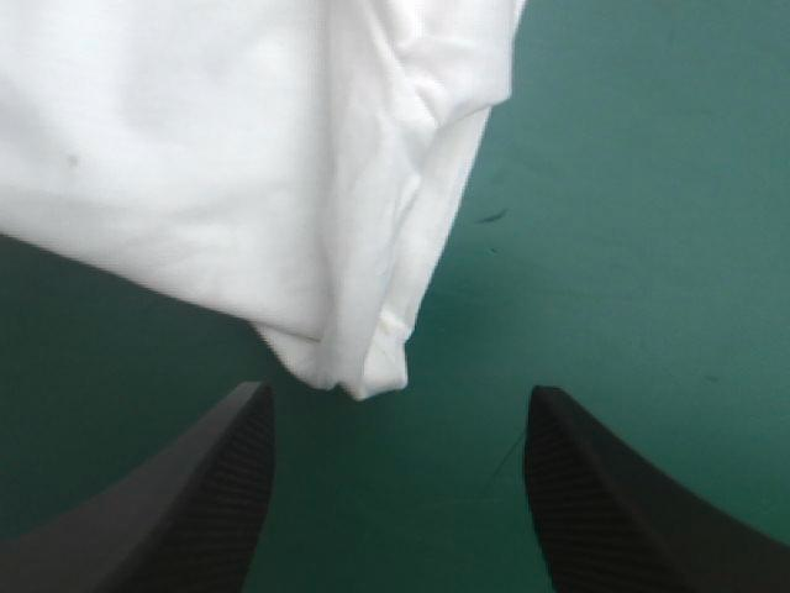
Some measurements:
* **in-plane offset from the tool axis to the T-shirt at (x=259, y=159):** left by 3.7 cm, up by 4.3 cm
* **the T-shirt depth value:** 16.2 cm
